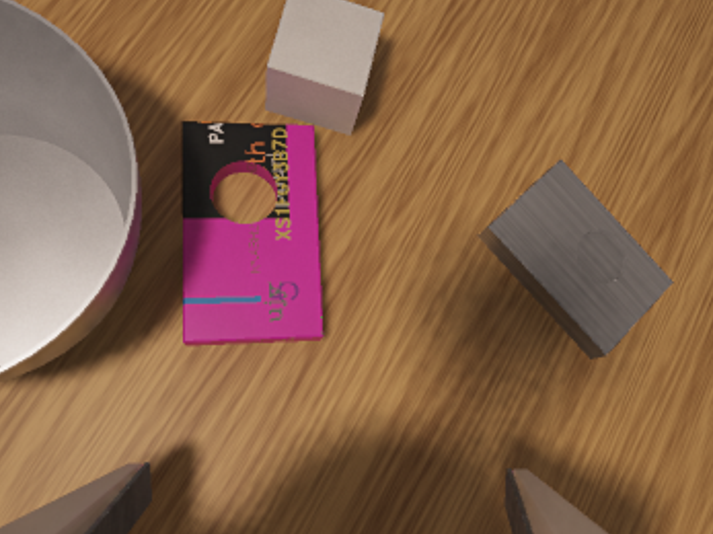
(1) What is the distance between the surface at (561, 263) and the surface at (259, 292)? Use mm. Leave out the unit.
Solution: 109
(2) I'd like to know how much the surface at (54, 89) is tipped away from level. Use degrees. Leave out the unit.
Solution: 78
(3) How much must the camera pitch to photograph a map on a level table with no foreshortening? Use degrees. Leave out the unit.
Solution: 15
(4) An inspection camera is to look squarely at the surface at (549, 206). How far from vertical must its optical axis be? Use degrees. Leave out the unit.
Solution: 0
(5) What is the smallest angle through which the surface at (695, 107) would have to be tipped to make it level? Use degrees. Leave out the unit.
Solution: 0
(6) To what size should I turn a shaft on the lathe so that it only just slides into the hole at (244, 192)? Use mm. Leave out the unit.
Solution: 22
